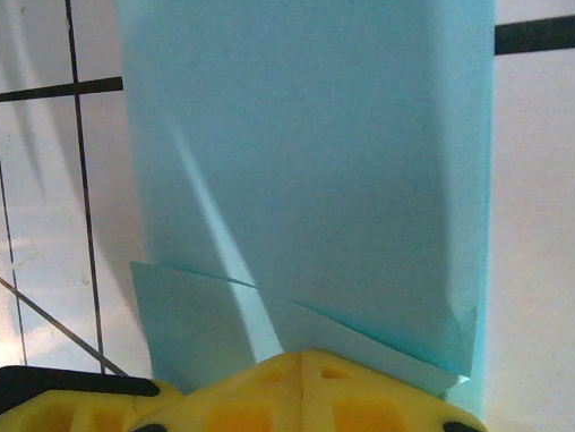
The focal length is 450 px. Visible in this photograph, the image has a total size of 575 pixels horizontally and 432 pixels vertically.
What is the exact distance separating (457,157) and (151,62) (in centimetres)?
8.6

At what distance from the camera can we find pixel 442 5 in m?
0.063

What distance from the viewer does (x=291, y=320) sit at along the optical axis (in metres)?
0.095

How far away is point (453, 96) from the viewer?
6.4 cm

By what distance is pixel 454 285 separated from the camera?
69 millimetres

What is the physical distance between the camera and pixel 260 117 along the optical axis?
0.092m

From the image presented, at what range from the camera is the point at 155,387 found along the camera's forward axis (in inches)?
4.60

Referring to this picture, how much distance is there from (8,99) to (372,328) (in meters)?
0.197

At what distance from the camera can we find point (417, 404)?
6.8 centimetres

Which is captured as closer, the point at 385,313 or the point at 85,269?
the point at 385,313

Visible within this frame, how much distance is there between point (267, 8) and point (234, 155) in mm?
31

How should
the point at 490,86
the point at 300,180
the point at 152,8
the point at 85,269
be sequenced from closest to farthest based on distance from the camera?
the point at 490,86 < the point at 300,180 < the point at 152,8 < the point at 85,269

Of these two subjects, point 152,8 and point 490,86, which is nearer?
point 490,86

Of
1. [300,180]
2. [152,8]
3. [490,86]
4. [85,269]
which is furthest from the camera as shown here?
[85,269]

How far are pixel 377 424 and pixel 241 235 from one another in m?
0.049

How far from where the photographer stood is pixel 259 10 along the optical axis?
87 mm

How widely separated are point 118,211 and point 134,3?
6.2 cm

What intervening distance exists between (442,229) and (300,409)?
1.37 inches

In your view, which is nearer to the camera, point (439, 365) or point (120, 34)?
point (439, 365)

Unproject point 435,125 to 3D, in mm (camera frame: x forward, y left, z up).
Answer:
(67, -22, 14)

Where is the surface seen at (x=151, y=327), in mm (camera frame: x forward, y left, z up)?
(136, 41, -34)

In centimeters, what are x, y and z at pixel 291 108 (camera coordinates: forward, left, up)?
(8.6, -0.1, 2.1)

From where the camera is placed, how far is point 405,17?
0.067 m
